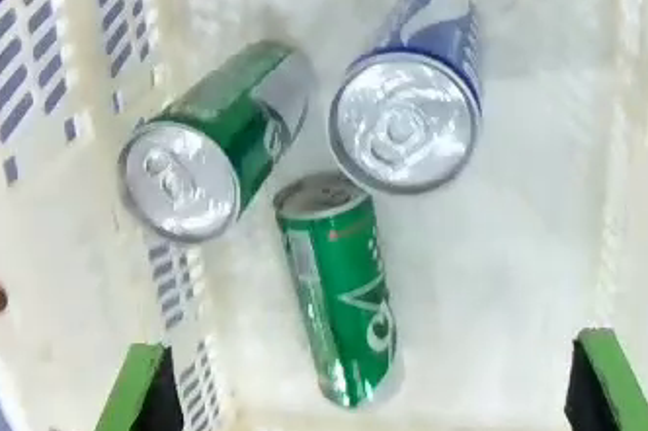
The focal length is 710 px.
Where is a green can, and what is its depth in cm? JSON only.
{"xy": [326, 217], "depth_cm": 34.6}
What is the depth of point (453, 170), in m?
0.24
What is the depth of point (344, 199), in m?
0.35
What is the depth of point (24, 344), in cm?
24.4
